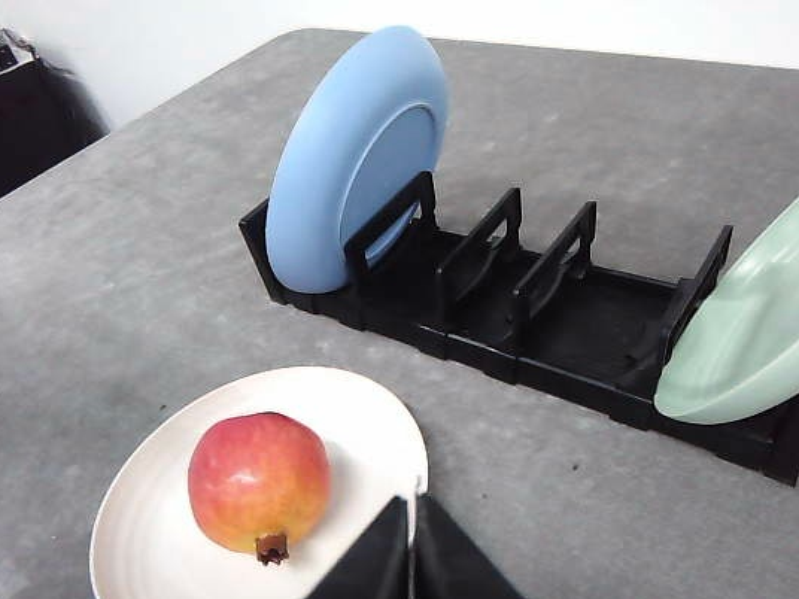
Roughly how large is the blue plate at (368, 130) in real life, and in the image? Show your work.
Physical span ~ 18.0 cm
Opposite edges: (270, 265), (433, 51)
Apparent span = sqrt((433 - 270)**2 + (265 - 51)**2) = 269 px
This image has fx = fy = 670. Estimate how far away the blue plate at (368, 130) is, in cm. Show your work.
Depth = focal length * physical span / apparent span = 670 * 18.0 / 269 = 44.8 cm
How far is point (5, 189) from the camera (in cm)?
155.7
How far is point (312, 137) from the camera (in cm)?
40.0
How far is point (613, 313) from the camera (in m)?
0.47
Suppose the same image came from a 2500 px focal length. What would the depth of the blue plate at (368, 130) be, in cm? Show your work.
Depth = focal length * physical span / apparent span = 2500 * 18.0 / 269 = 167.3 cm
